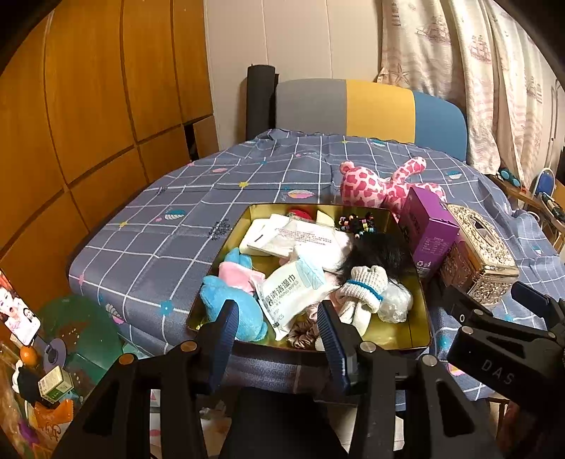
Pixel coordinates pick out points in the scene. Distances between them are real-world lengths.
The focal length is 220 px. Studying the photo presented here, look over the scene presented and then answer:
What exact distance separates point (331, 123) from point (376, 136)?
24.3 centimetres

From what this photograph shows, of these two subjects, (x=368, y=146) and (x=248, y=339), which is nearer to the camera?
(x=248, y=339)

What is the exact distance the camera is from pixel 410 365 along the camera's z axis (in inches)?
2.56

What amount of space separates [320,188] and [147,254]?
17.52 inches

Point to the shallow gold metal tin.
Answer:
(422, 303)

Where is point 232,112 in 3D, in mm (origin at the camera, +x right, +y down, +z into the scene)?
(-305, -921, 1263)

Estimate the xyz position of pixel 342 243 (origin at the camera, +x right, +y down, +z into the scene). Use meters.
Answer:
(0.100, -0.005, 0.325)

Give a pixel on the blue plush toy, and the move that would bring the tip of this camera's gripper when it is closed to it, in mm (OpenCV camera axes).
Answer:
(250,315), offset (-29, 39, 96)

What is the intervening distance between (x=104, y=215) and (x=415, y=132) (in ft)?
4.825

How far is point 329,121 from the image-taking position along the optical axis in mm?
956

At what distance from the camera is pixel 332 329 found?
0.090m

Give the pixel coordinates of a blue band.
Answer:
(363, 285)

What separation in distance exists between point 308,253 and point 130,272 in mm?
345

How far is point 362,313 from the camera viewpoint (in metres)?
0.222

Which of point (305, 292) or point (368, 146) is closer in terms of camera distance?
point (305, 292)

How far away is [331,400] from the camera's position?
22.1cm

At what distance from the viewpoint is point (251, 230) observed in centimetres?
40.5

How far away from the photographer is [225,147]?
4.754ft

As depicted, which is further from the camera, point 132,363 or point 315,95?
point 315,95

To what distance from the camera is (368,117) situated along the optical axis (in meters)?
0.891
